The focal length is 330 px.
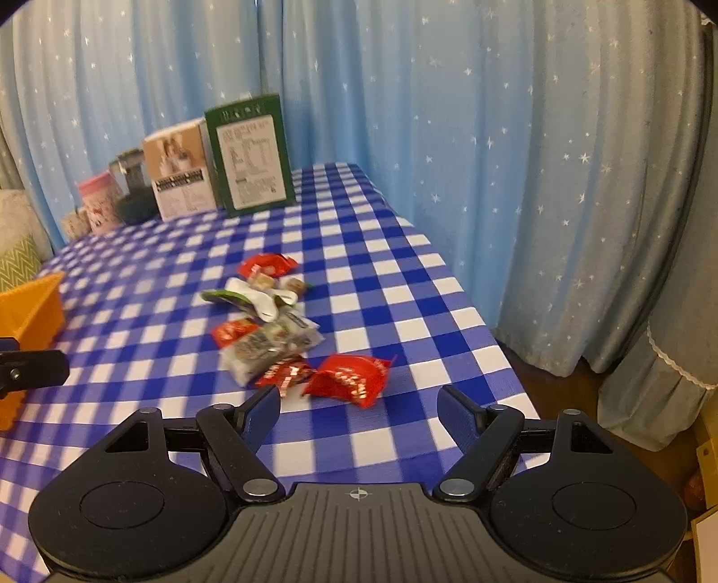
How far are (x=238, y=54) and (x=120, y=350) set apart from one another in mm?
693

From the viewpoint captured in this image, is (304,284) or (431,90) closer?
(304,284)

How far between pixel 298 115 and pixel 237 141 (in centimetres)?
32.2

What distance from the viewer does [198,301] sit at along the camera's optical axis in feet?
1.210

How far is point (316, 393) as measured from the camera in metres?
0.251

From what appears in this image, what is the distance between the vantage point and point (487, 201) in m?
0.858

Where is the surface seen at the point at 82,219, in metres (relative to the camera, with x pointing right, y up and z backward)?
(-0.685, 0.225, -0.605)

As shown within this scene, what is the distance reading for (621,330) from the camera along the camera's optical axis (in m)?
0.919

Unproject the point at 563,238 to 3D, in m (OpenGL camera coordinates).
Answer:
(0.589, 0.205, -0.819)

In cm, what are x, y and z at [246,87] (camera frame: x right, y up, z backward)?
(-26.4, 52.8, -63.7)

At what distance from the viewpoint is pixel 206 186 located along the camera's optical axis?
574 mm

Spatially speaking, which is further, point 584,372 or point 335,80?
point 584,372

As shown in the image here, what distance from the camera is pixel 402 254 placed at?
0.409 meters

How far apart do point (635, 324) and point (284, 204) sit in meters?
1.180

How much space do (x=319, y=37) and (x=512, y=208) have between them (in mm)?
691

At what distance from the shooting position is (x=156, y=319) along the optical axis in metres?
0.349

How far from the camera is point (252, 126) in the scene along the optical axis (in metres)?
0.461

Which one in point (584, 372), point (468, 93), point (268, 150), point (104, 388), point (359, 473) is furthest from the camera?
point (584, 372)

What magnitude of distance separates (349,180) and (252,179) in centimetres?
21.1

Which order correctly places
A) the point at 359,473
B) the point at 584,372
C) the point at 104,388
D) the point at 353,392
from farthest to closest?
the point at 584,372
the point at 104,388
the point at 353,392
the point at 359,473

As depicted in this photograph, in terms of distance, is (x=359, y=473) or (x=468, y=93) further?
(x=468, y=93)

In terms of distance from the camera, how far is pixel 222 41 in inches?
21.17

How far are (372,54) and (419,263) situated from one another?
597 mm
